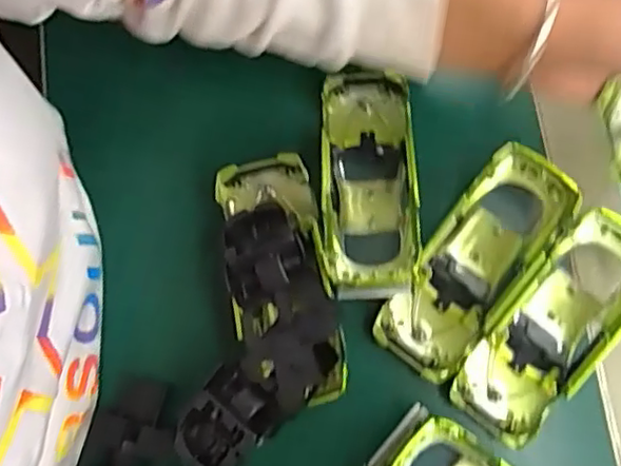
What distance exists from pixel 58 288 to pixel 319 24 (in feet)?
0.606

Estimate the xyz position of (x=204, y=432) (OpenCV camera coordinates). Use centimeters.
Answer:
(-5.2, 9.8, 33.3)

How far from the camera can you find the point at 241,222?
36.6 centimetres

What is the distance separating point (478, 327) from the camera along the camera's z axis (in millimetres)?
359

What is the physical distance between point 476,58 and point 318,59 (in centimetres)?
8.9

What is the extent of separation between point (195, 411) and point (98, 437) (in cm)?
7.1

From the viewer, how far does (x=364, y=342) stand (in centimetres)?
38.0

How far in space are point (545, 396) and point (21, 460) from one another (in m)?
0.258

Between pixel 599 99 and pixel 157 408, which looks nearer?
pixel 599 99

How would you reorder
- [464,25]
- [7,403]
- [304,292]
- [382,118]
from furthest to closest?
[382,118]
[304,292]
[464,25]
[7,403]

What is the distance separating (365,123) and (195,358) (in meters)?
0.170

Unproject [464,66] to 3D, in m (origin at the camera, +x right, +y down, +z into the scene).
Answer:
(0.079, -0.086, 0.324)

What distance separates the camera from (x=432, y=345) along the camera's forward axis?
0.370m

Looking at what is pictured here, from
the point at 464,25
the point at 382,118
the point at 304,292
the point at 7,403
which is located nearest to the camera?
the point at 7,403

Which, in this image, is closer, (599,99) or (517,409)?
(599,99)

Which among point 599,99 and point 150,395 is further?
point 150,395

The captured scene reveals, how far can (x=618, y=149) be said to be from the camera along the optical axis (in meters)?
0.325

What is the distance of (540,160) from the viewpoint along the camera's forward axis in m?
0.339

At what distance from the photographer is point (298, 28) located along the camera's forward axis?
0.338 meters

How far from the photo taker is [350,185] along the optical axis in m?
0.385

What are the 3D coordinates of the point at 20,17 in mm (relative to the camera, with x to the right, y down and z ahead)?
(-150, -113, 345)

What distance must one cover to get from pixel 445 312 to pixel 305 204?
0.102 m

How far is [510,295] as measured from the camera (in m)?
0.341
